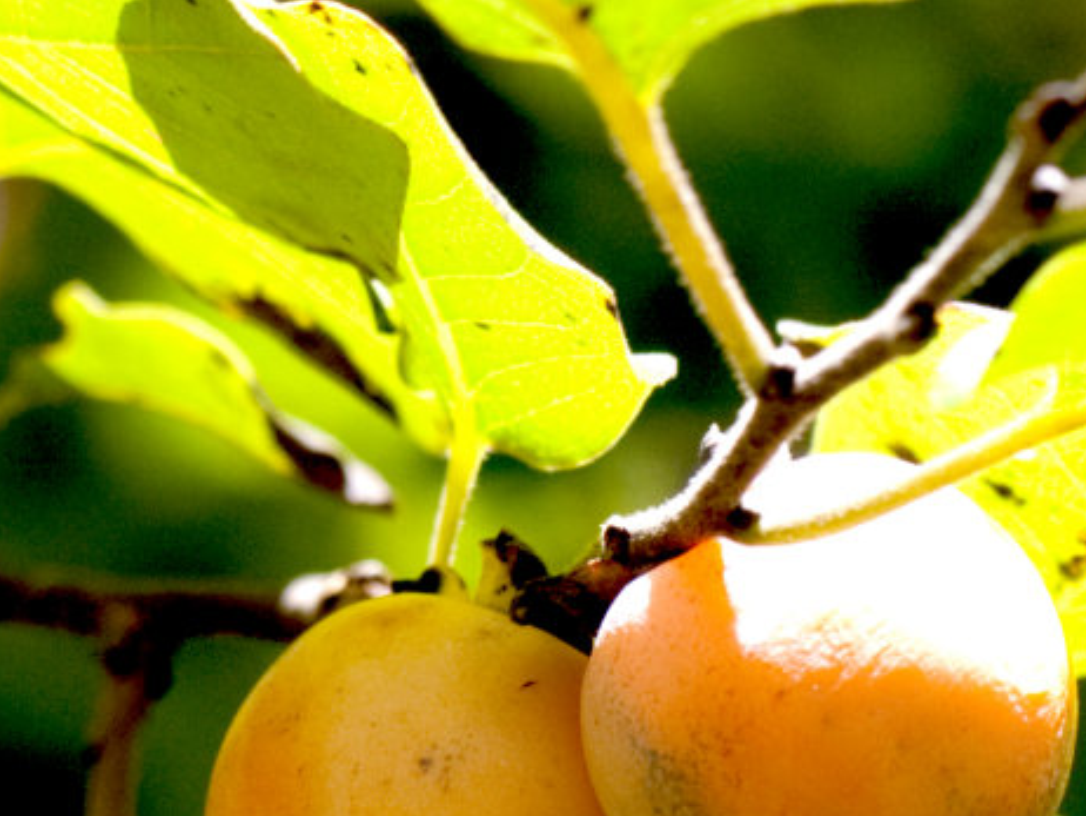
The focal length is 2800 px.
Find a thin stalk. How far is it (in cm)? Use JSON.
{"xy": [673, 208], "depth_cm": 18.9}
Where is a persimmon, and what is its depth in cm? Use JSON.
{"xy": [838, 720], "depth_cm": 18.6}
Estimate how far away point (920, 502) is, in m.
0.195
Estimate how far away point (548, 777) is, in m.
0.198
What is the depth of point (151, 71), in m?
0.210
